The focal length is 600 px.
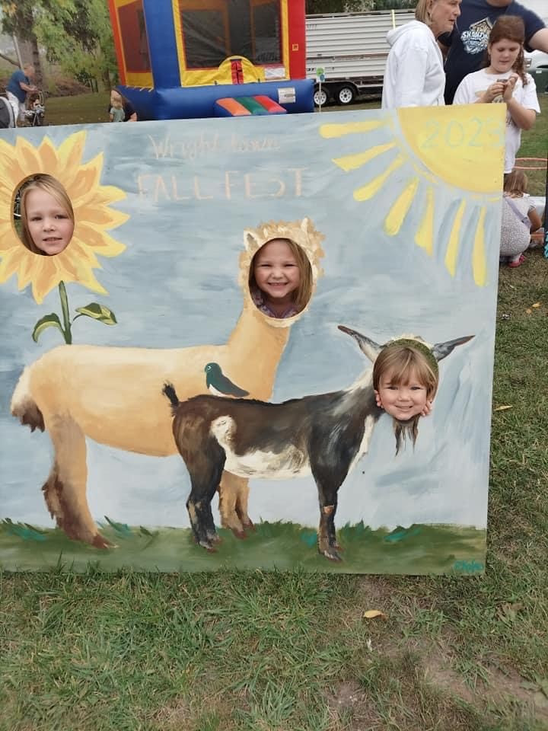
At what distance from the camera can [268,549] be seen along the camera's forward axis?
2055 millimetres

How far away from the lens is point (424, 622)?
74.6 inches

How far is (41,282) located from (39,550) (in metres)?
0.96

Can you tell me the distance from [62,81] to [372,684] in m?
12.4

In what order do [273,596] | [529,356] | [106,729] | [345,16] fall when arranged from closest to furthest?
[106,729], [273,596], [529,356], [345,16]

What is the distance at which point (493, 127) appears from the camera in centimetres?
159

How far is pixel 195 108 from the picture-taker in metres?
6.68

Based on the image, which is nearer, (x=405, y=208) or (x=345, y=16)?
(x=405, y=208)

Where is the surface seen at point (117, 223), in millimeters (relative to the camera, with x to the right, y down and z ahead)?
(-458, -416, 1766)

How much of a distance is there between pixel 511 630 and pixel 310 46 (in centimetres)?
1963

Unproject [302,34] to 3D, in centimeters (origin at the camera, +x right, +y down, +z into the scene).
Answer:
(34, -393, 717)

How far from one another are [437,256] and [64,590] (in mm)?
1630

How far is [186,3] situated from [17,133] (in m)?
5.68

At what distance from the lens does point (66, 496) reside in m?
2.04

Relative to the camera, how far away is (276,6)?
6980 millimetres

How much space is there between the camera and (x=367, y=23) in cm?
1816

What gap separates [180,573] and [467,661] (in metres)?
0.97

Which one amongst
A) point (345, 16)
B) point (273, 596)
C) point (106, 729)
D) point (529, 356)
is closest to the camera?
point (106, 729)

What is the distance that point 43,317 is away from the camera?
1.87 meters

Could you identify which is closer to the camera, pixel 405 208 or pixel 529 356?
pixel 405 208

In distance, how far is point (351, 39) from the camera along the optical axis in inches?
715

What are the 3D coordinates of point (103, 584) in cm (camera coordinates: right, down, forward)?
(-59, 75, 208)

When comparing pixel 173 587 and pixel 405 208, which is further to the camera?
pixel 173 587
